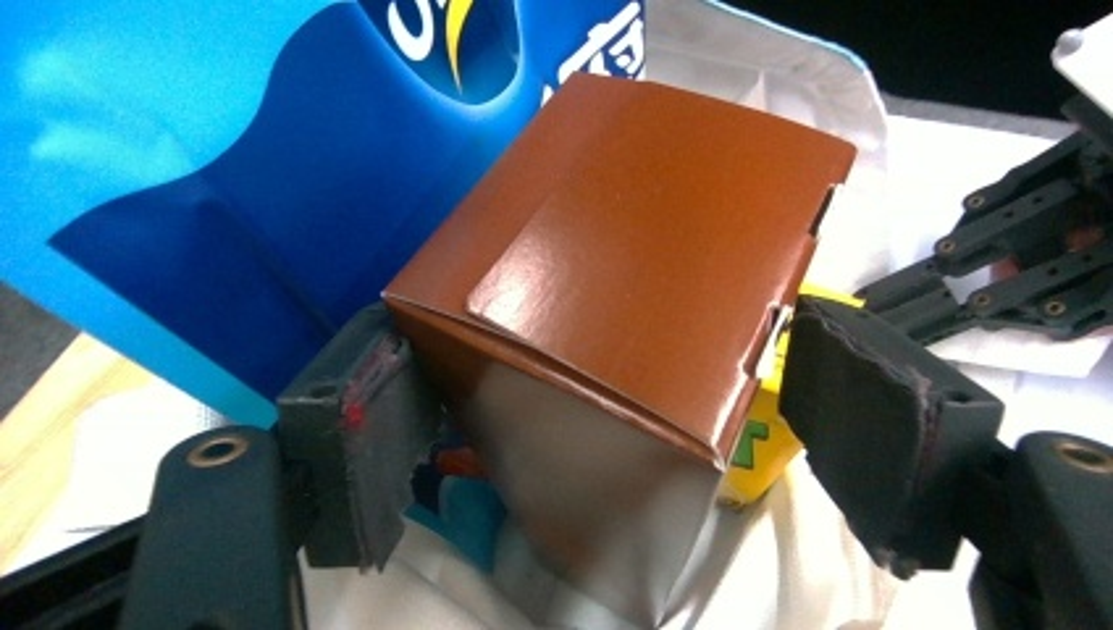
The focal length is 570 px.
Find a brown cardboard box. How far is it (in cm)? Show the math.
Location: (597, 282)
Edges: (418, 253), (754, 388)
Span in the image = √((754 - 418)² + (388 - 253)²) = 362 px
Actual span ≈ 4.8 cm
Depth = focal length · actual span / span in the image = 570 · 4.8 / 362 = 7.6 cm
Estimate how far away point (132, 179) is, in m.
0.062
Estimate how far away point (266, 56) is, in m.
0.074
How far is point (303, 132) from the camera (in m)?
0.080
